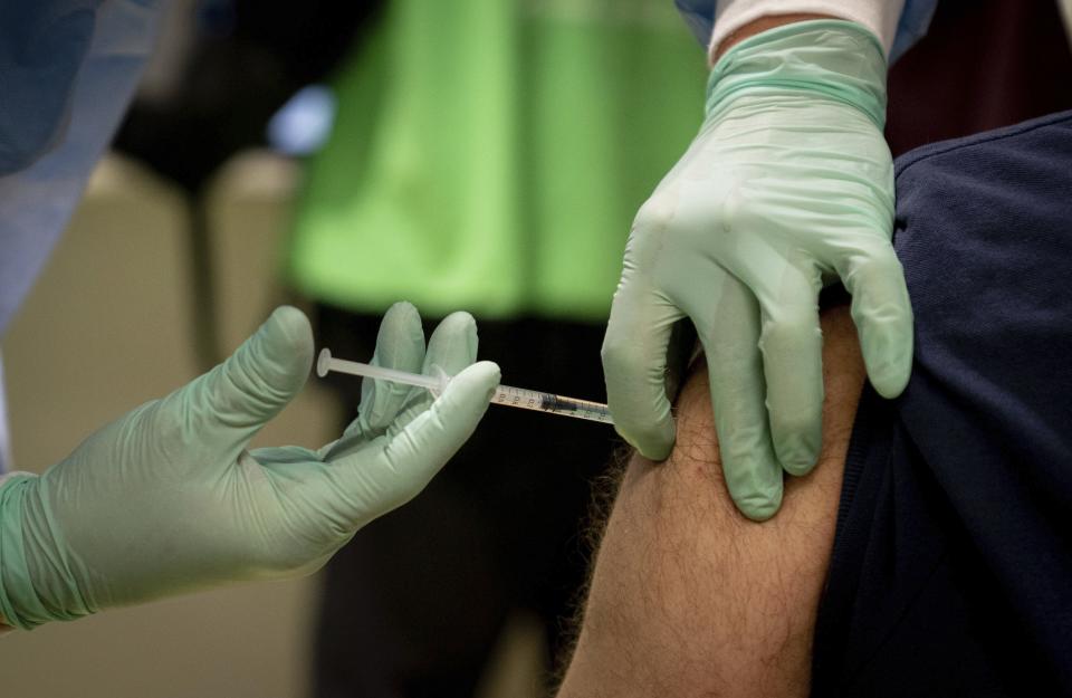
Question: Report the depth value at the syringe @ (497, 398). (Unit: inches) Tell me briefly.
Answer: 24 inches from the camera.

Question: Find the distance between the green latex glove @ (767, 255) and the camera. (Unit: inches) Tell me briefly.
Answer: 21 inches from the camera.

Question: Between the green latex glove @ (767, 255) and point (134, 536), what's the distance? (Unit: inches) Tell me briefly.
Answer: I get 11 inches.

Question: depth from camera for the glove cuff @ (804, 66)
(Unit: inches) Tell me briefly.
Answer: The camera is 24 inches from the glove cuff @ (804, 66).

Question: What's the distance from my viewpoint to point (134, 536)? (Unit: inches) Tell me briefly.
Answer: The depth is 21 inches.

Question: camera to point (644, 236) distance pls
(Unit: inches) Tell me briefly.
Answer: The depth is 22 inches.

